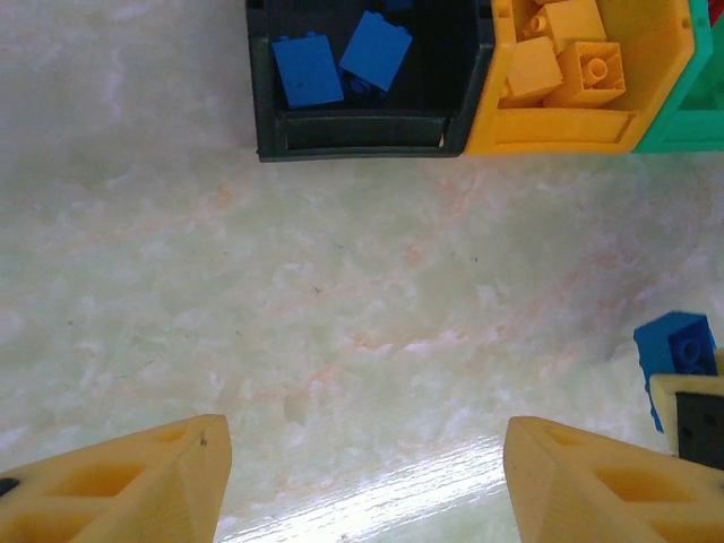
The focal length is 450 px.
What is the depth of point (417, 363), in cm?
28.2
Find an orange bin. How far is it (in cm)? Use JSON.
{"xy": [577, 106], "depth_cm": 28.5}
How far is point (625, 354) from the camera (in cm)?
31.4
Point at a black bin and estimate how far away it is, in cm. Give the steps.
Location: (423, 118)
Edges: (252, 80), (483, 80)
Apparent size = 483 − 252 = 231 px
Real size ≈ 11.8 cm
Depth = focal length × real size ÷ apparent size = 450 × 11.8 ÷ 231 = 23.0 cm
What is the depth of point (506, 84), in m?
0.272
